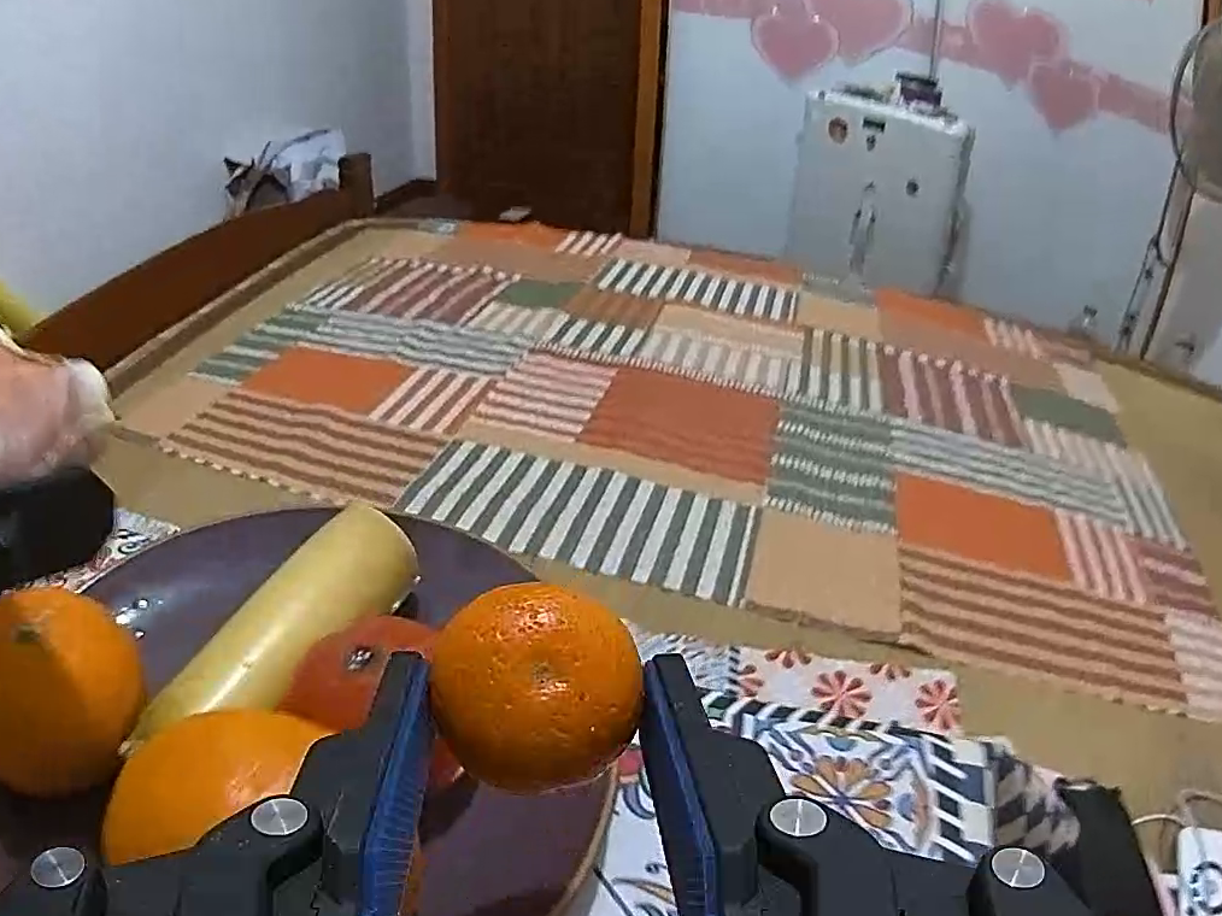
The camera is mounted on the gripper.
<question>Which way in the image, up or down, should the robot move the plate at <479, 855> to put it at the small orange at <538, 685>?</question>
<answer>Up</answer>
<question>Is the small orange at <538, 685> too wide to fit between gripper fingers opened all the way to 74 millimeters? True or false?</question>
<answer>False</answer>
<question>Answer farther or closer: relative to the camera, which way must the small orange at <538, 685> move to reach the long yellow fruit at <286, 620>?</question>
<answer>Farther</answer>
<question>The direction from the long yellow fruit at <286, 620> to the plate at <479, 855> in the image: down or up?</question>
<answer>Down</answer>
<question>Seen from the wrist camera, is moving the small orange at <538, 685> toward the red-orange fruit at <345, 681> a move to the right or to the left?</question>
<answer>Left</answer>
